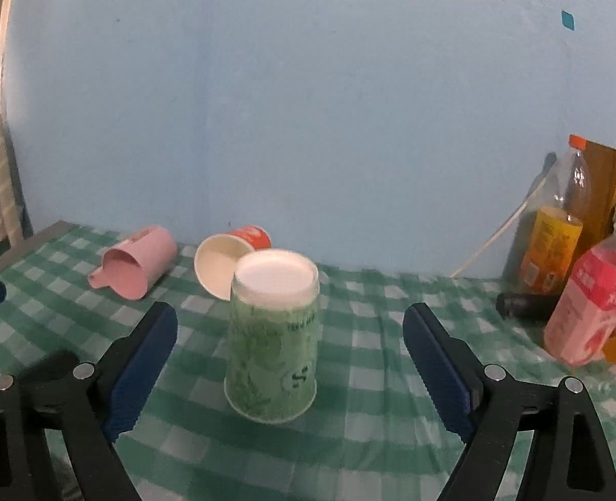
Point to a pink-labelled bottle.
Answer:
(591, 306)

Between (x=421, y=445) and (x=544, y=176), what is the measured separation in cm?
43.6

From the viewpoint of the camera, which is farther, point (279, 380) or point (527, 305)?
point (527, 305)

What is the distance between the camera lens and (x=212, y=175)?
447 mm

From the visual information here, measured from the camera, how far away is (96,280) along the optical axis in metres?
0.353

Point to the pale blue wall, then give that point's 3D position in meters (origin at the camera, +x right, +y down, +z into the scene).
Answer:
[303, 71], at (-0.004, -0.237, 0.370)

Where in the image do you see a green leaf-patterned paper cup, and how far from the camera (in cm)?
[271, 341], 20.1 cm

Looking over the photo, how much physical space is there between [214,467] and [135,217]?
44.3 cm

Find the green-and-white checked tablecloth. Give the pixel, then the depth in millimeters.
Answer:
[354,432], 233 millimeters

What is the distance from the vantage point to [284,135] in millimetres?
412

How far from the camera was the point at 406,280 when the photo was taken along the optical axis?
466mm

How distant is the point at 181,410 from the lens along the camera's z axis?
231 millimetres

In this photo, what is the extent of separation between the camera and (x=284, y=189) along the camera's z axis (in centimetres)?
44.7

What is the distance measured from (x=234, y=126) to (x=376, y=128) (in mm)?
199

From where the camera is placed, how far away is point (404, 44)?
0.338 metres

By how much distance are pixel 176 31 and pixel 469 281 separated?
60.0 cm

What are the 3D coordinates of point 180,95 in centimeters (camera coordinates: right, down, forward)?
(-18.7, -22.6, 39.5)

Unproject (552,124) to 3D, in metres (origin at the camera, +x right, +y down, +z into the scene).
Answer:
(0.392, -0.185, 0.355)

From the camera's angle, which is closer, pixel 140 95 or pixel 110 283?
pixel 110 283

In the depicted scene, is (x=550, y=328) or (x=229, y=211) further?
(x=229, y=211)

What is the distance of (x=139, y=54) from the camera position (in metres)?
0.366
